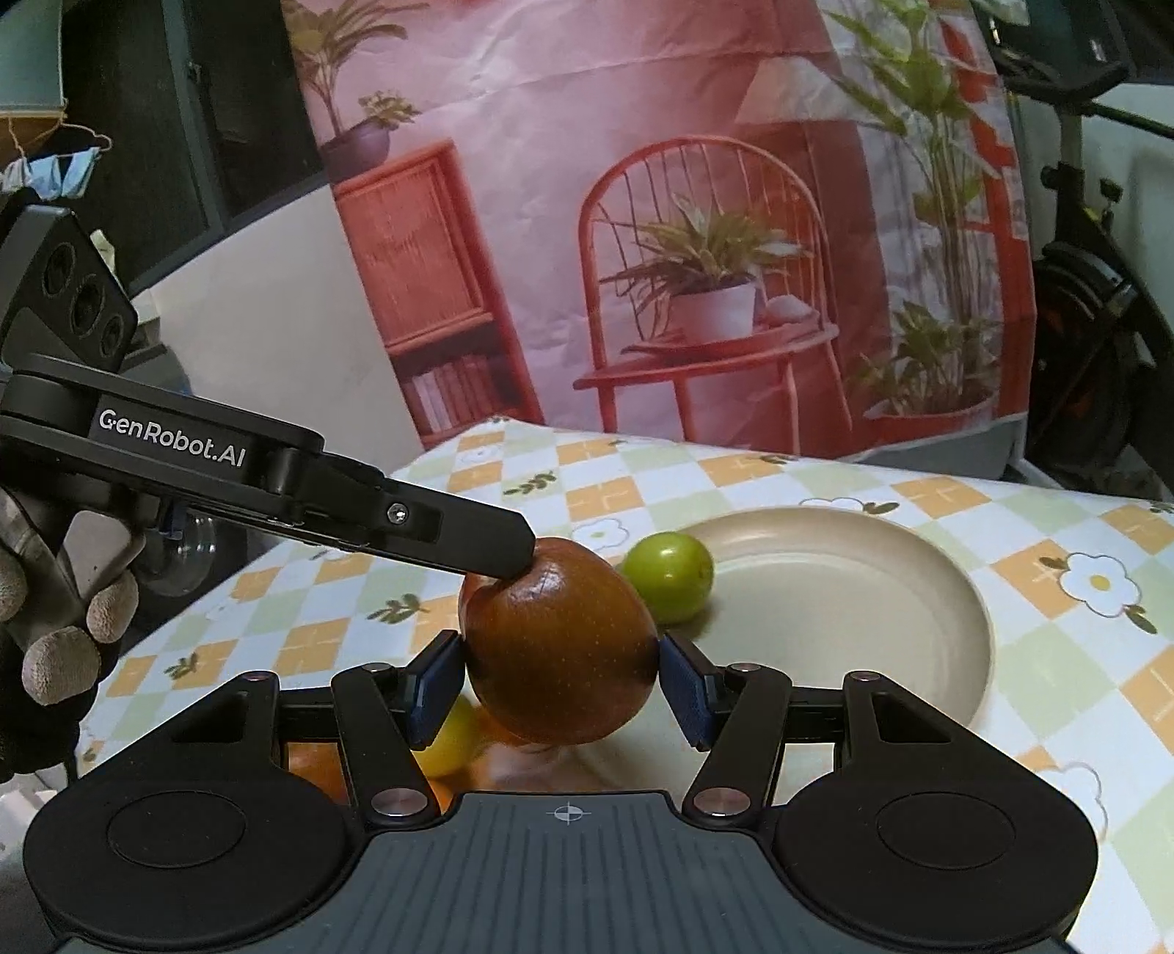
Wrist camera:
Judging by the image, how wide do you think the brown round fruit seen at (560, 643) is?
about 50 millimeters

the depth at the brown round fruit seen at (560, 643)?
about 129 millimeters

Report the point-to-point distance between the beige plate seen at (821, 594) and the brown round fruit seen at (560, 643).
about 177 millimeters

